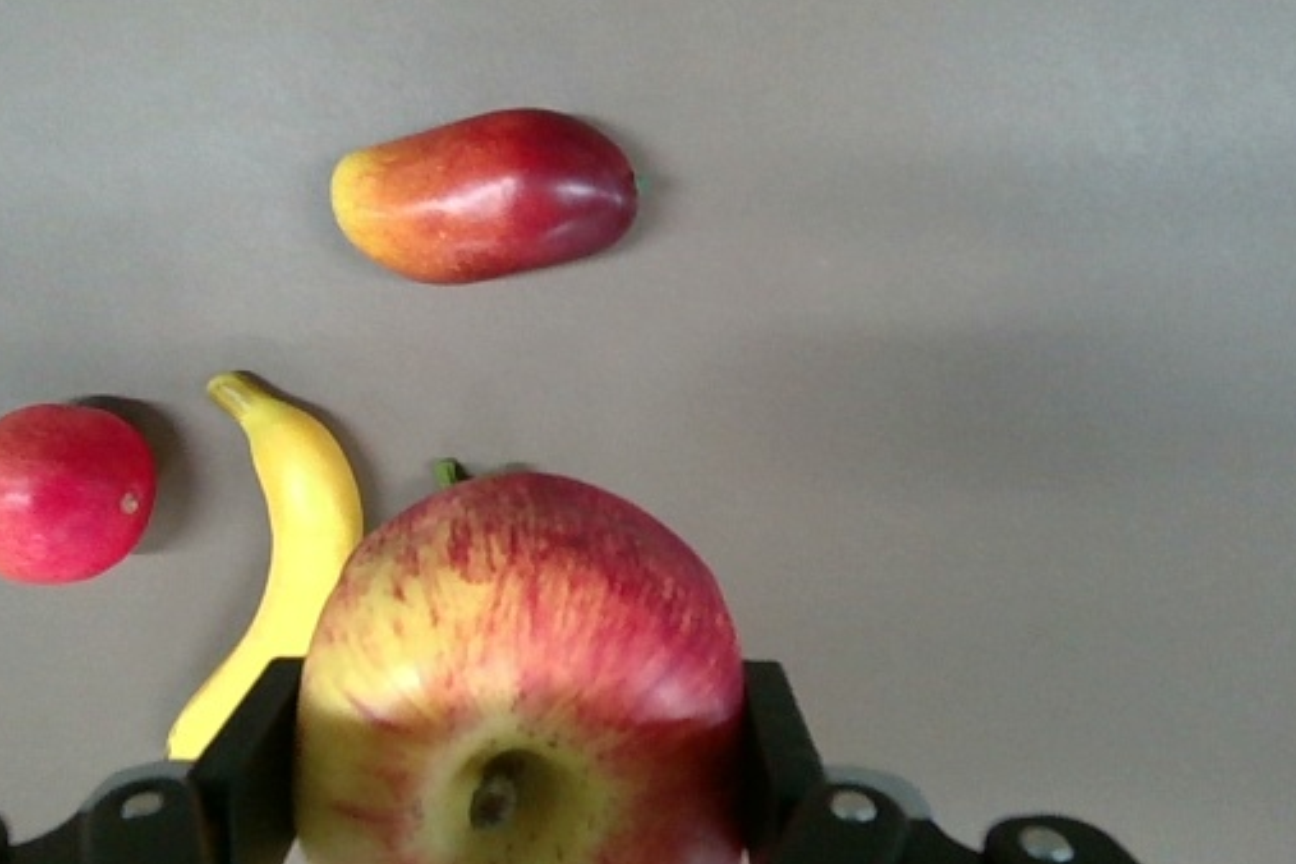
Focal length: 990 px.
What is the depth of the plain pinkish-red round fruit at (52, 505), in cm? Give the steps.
True size ≈ 7.5 cm
Endpoints: (52, 405), (52, 584)
Size in pixels = 584 - 405 = 179 px
Depth = focal length * true size / size in pixels = 990 * 7.5 / 179 = 41.5 cm
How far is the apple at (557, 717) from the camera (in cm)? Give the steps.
True size ≈ 6.1 cm
Endpoints: (297, 717), (740, 717)
Size in pixels = 740 - 297 = 443 px
Depth = focal length * true size / size in pixels = 990 * 6.1 / 443 = 13.6 cm
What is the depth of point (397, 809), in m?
0.130
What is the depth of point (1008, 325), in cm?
42.7
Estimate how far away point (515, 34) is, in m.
0.413
